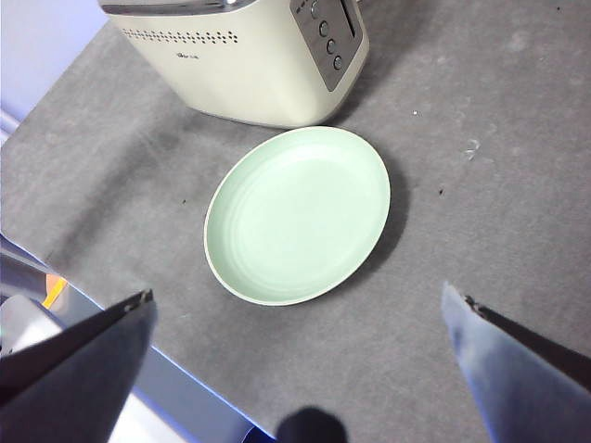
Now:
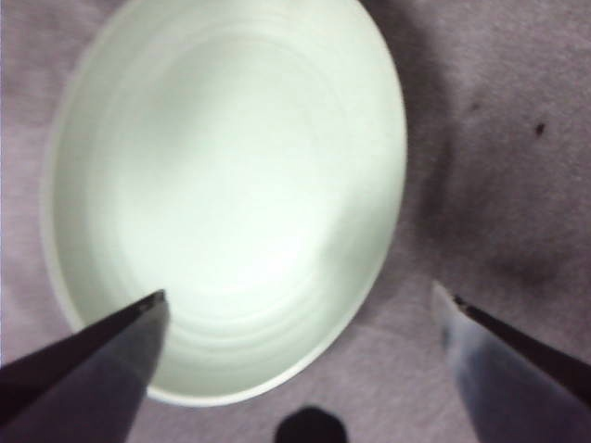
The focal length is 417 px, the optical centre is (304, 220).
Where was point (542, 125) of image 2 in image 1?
[441, 190]
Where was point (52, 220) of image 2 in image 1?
[206, 236]
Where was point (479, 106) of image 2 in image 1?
[418, 185]
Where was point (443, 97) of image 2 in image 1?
[403, 182]
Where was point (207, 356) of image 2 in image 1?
[292, 294]
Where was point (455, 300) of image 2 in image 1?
on the gripper
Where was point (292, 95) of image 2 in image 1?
[338, 182]
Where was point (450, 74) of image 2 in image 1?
[406, 174]
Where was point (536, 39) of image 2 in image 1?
[437, 162]
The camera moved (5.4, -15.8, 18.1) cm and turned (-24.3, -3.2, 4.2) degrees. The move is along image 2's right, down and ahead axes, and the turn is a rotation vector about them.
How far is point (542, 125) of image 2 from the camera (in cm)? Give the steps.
Same point in image 1: (441, 190)
Lens distortion: small
Without the rotation = (441, 190) rotated by (24.3, 3.2, -4.2) degrees = (479, -22)
Shift in y = -22 - 125 = -147 px
Pixels from centre = -22 - 220 = -242 px
Depth = (focal length * move down - pixels from centre * move ahead) / shift = (417 * (-15.8) - (-242) * 18.1) / (-147) = (-6588.6 - (-4380.2)) / (-147) = -2208.4 / (-147) = 15.0 cm
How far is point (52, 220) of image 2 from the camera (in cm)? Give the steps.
Same point in image 1: (206, 236)
Lens distortion: small
Without the rotation = (206, 236) rotated by (24.3, 3.2, -4.2) degrees = (219, 59)
Shift in x = 219 - 52 = 167 px
Pixels from centre = 219 - 304 = -85 px
Depth = (focal length * move right - pixels from centre * move ahead) / shift = (417 * 5.4 - (-85) * 18.1) / 167 = (2251.8 - (-1538.5)) / 167 = 3790.3 / 167 = 22.7 cm
